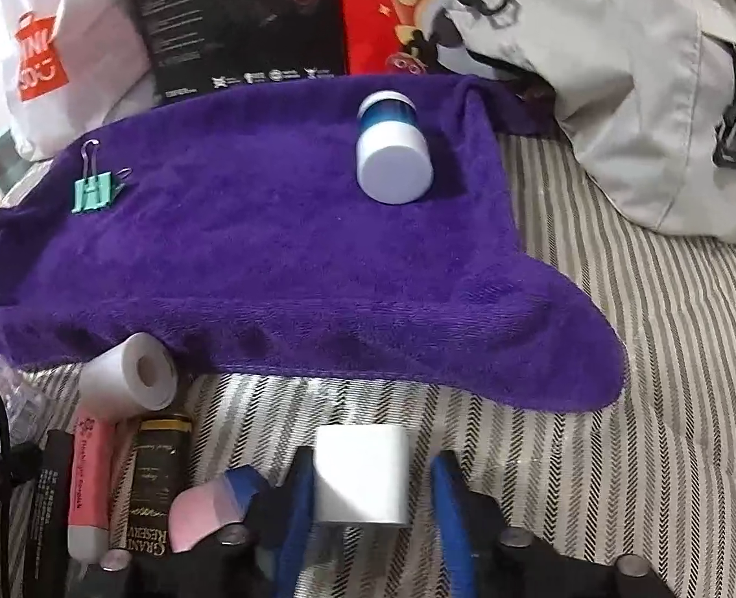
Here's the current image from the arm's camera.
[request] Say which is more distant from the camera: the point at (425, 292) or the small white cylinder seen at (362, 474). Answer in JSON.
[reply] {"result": "point at (425, 292)"}
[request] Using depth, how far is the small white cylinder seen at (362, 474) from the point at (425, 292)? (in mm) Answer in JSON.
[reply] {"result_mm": 83}
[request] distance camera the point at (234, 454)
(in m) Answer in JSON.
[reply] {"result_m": 0.128}
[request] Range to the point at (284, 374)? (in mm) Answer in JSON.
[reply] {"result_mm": 144}
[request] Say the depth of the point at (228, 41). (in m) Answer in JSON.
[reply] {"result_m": 0.299}
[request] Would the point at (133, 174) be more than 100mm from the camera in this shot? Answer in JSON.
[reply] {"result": true}
